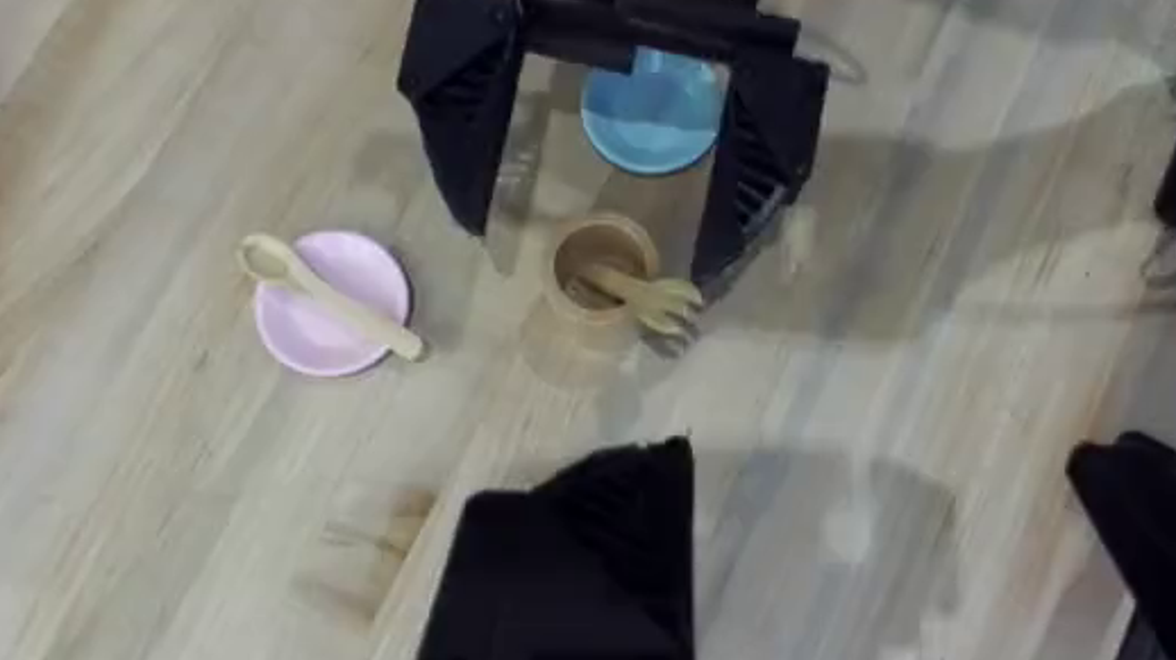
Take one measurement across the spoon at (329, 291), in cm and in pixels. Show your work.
Real size ≈ 11.0 cm
Opposite edges: (242, 245), (420, 340)
Apparent size = √((420 - 242)² + (340 - 245)²) = 202 px
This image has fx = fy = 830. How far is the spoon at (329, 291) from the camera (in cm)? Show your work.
Depth = focal length · real size / apparent size = 830 · 11.0 / 202 = 45.2 cm
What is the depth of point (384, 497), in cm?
43.0
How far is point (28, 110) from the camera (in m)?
0.456
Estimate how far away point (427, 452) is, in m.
0.435
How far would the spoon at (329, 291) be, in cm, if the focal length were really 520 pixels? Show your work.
Depth = focal length · real size / apparent size = 520 · 11.0 / 202 = 28.3 cm
